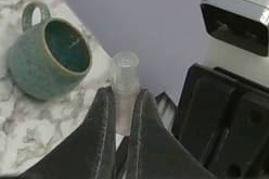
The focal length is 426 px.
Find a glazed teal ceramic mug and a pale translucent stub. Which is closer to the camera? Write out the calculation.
Glazed teal ceramic mug: at (50, 58), depth ≈ 55.5 cm
Pale translucent stub: at (125, 71), depth ≈ 14.5 cm
Comparison: 14.5 < 55.5
Closer: pale translucent stub
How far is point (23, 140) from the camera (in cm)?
56.3
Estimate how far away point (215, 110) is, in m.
0.242
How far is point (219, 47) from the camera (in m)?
0.262
